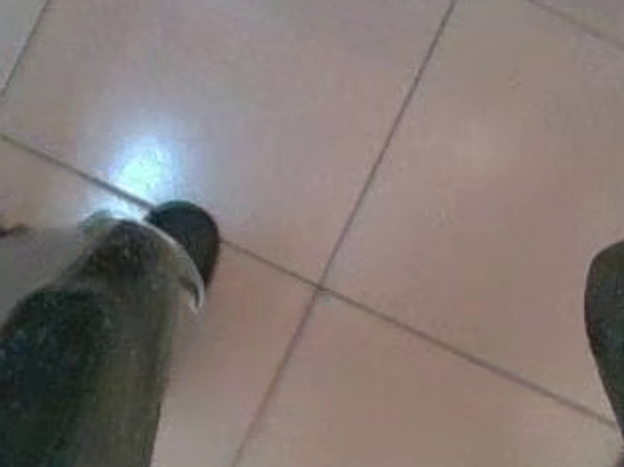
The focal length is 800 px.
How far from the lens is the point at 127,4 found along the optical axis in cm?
66.0

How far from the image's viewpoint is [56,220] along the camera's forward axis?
659mm

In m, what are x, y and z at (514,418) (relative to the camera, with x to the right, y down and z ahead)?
(0.174, 0.159, 0.687)

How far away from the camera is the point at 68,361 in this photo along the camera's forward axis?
0.221 feet

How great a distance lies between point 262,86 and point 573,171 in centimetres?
27.7

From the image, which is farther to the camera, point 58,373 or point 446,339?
point 446,339

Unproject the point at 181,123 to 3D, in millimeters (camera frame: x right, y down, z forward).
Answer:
(-108, -92, 665)

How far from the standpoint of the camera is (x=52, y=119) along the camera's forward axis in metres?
0.659

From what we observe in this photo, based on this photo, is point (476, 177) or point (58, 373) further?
point (476, 177)

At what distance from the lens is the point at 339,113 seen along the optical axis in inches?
26.49

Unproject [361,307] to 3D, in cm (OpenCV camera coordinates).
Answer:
(4.2, 6.2, 67.8)

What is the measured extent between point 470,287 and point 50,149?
36.9 cm

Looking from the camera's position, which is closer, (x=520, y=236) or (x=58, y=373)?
(x=58, y=373)

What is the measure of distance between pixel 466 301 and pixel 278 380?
173 mm

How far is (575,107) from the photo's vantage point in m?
0.684

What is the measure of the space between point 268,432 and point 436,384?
0.148 metres

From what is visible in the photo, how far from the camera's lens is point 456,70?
2.222 ft

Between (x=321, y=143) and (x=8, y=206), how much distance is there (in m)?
0.262

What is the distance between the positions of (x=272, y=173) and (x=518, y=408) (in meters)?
0.292

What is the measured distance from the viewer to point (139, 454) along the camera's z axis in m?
0.083

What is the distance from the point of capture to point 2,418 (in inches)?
2.43
